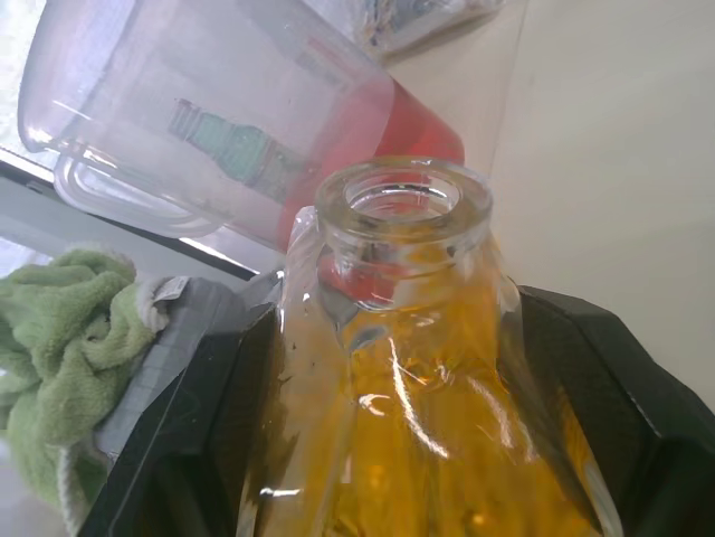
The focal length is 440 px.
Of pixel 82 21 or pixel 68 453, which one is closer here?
pixel 82 21

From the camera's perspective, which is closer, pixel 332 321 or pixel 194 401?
pixel 194 401

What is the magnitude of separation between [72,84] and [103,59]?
2.3cm

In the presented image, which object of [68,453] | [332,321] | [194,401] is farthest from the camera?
[68,453]

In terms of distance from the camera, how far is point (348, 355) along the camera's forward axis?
0.082 metres

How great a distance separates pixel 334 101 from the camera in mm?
280

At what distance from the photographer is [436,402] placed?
2.97 inches

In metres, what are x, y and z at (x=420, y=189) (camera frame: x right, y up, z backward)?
(0.015, 0.018, -0.101)

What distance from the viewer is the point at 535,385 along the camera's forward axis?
0.268 feet

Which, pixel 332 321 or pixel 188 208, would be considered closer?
pixel 332 321

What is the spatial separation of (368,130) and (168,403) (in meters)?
0.253

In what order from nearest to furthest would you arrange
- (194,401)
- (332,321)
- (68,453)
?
(194,401), (332,321), (68,453)

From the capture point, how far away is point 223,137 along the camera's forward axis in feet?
0.862

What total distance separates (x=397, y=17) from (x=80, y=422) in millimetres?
473

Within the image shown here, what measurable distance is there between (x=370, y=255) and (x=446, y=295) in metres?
0.017

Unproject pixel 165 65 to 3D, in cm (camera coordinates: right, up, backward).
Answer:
(-10.4, 11.1, -23.8)

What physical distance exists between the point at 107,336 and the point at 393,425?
243mm

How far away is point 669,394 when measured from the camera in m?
0.062

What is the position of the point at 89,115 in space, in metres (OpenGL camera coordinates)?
(-0.150, 0.087, -0.245)

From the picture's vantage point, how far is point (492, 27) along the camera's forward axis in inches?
15.25

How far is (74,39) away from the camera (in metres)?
0.221

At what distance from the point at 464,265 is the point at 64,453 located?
30.7 centimetres

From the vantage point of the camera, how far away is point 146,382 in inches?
10.00
